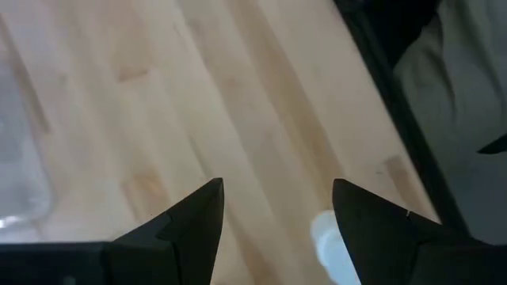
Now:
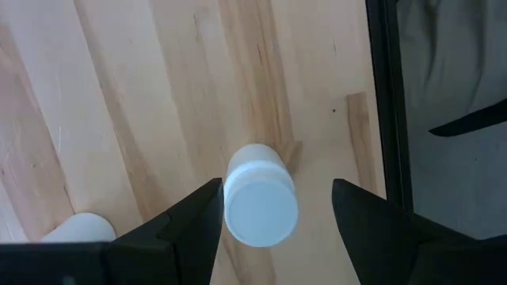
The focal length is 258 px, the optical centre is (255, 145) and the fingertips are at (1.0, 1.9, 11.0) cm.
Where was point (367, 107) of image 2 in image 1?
[403, 165]
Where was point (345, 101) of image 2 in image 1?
[385, 164]
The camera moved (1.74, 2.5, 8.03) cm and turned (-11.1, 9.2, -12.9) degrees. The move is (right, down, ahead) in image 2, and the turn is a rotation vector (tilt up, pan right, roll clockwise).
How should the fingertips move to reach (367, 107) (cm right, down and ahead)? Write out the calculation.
Same point in image 1: (403, 165)
Lens distortion: small
With the camera's turn undone = (403, 165) rotated by (11.1, -9.2, 12.9) degrees = (350, 141)
Shift in y = 141 - 107 = 34 px
Pixels from centre = 141 - 145 = -4 px
Depth = (focal length * move down - pixels from centre * move ahead) / shift = (258 * 2.5 - (-4) * 8.03) / 34 = (645 - (-32.12)) / 34 = 677.12 / 34 = 19.9 cm
Right of the camera = (x - centre x) * depth / focal length = (367 - 255) * 19.9 / 258 = 8.6 cm
Down from the camera = (y - centre y) * depth / focal length = (107 - 145) * 19.9 / 258 = -2.9 cm
From the fingertips = (right, down, depth) - fingertips = (8.6, -2.9, 19.9) - (1.0, 1.9, 11.0) = (7.6, -4.8, 8.9) cm
Would closing now pinch that exact spot? no
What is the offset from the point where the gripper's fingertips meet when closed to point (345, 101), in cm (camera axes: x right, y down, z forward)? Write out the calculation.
Same point in image 1: (385, 164)
Lens distortion: small
With the camera's turn undone = (385, 164) rotated by (11.1, -9.2, 12.9) degrees = (335, 137)
Shift in y = 137 - 101 = 36 px
Pixels from centre = 137 - 145 = -8 px
Depth = (focal length * move down - pixels from centre * move ahead) / shift = (258 * 2.5 - (-8) * 8.03) / 36 = (645 - (-64.24)) / 36 = 709.24 / 36 = 19.7 cm
Right of the camera = (x - centre x) * depth / focal length = (345 - 255) * 19.7 / 258 = 6.9 cm
Down from the camera = (y - centre y) * depth / focal length = (101 - 145) * 19.7 / 258 = -3.4 cm
From the fingertips = (right, down, depth) - fingertips = (6.9, -3.4, 19.7) - (1.0, 1.9, 11.0) = (5.9, -5.3, 8.7) cm
Would closing now pinch that exact spot? no
